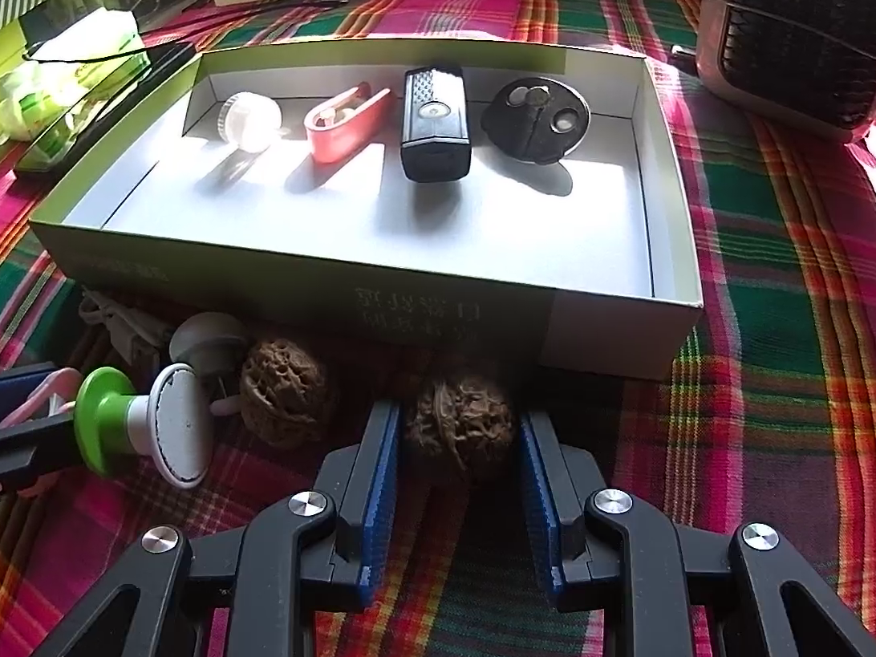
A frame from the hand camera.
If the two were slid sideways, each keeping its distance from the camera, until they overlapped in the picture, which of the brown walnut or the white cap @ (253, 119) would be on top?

the brown walnut

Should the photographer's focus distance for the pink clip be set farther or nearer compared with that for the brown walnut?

farther

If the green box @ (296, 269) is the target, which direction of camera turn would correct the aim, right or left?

left

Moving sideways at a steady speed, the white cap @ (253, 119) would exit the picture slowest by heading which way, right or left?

right

